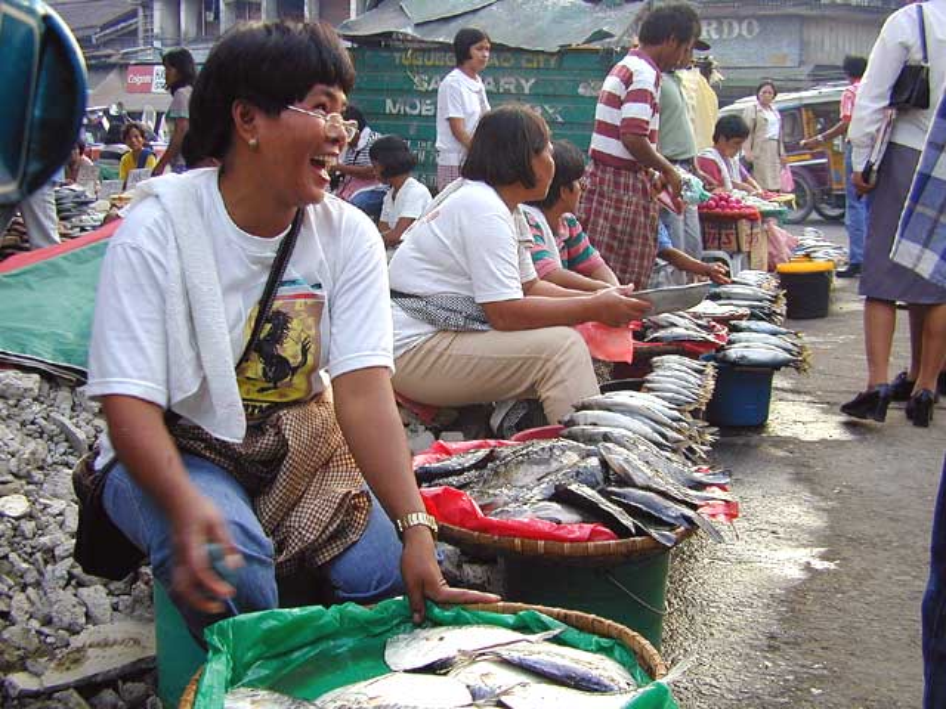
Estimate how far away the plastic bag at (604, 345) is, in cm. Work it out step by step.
Endpoints: (576, 328), (632, 333)
Physical span ≈ 25.9 cm
Span in the image = √((632 − 576)² + (333 − 328)²) = 56 px
Focal length ≈ 1070 px
Depth = focal length × physical span / span in the image = 1070 × 25.9 / 56 = 494.9 cm
